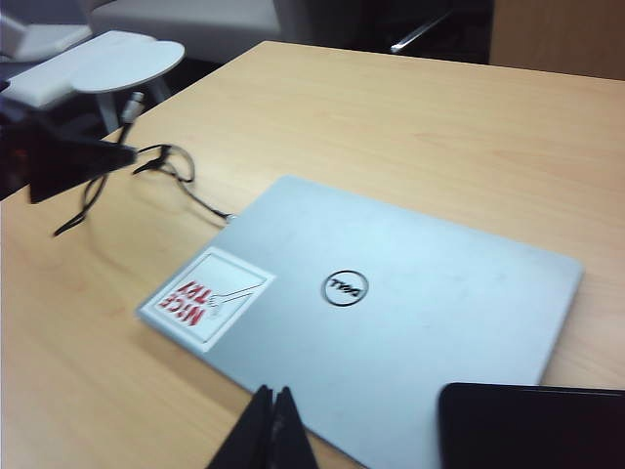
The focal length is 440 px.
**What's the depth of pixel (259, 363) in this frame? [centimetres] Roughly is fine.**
about 35 cm

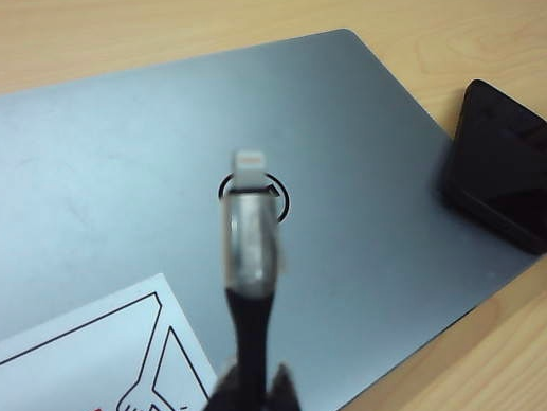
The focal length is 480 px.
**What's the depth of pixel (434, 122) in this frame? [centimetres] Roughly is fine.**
about 35 cm

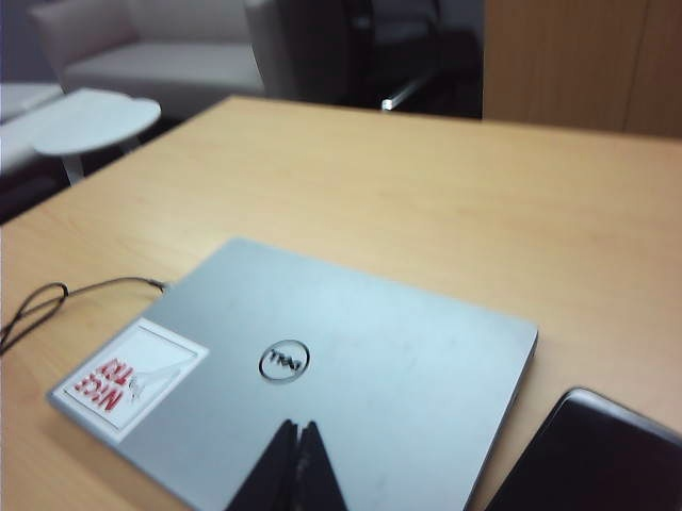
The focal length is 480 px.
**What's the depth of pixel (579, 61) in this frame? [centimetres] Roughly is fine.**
about 166 cm

